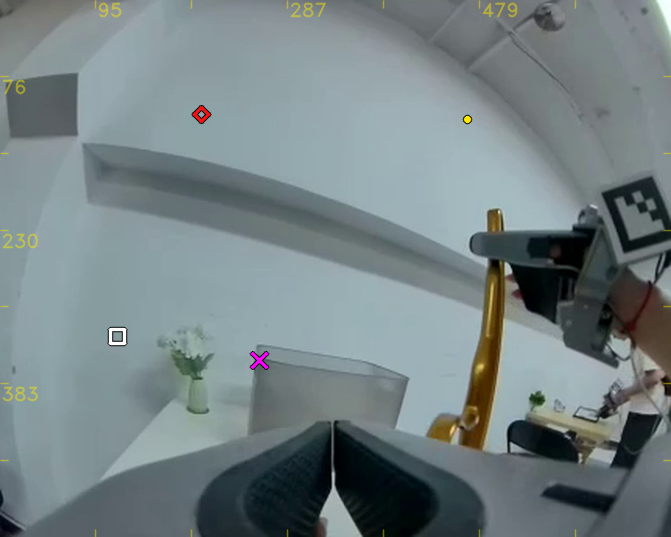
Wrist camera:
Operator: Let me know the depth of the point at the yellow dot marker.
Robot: 48.1 inches
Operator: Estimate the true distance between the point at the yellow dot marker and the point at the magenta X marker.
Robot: 64.9 inches
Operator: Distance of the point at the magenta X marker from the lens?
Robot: 16.7 inches
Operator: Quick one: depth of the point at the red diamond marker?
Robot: 25.8 inches
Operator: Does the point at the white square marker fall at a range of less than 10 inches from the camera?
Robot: no
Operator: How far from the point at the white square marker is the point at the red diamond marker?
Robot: 30.8 inches
